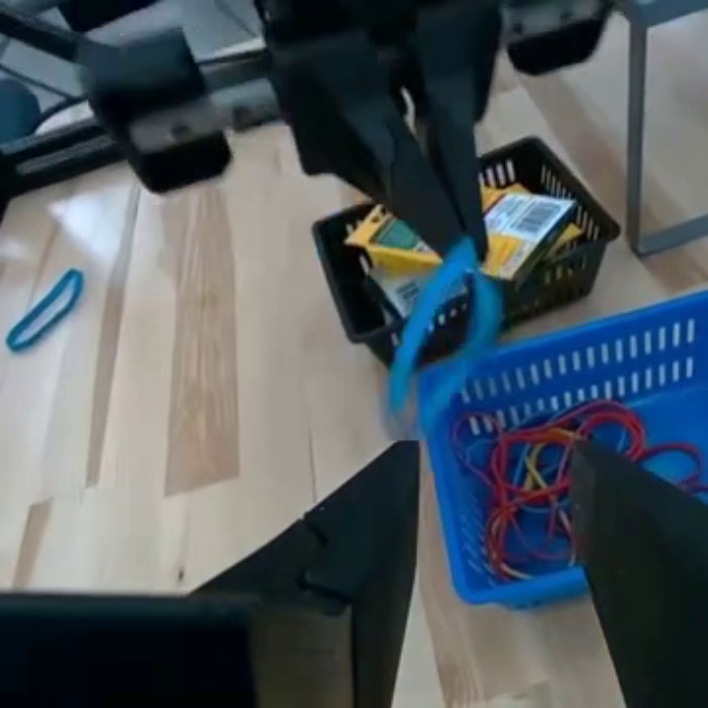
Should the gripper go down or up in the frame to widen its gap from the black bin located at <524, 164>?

Down.

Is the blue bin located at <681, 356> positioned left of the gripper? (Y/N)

N.

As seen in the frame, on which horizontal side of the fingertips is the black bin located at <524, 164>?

Right.

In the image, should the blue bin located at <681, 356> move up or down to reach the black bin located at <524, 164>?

Up.

